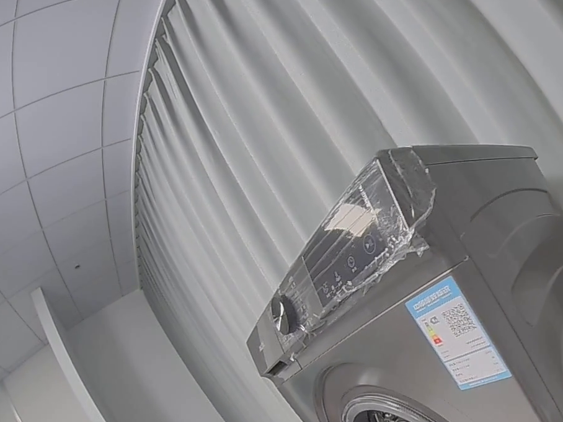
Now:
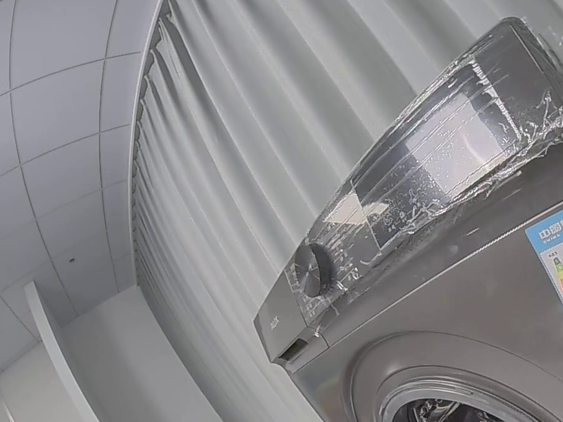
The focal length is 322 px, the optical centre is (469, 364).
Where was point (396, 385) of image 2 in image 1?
[352, 397]
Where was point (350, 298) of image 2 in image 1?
[311, 337]
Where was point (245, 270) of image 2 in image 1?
[242, 281]
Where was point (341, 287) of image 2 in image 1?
[303, 329]
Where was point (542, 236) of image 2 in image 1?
[415, 308]
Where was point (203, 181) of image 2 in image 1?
[202, 198]
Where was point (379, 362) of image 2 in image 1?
[338, 381]
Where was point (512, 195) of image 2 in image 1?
[394, 281]
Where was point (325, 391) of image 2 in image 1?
[303, 400]
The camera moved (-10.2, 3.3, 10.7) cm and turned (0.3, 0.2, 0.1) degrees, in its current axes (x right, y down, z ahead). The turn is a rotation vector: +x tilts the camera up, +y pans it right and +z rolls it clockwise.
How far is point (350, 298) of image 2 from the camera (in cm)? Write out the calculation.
Same point in image 1: (311, 337)
Lens distortion: too large to triangulate
Depth ≈ 32.9 cm
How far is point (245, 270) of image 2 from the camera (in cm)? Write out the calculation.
Same point in image 1: (242, 281)
Lens distortion: too large to triangulate
Depth ≈ 133.1 cm
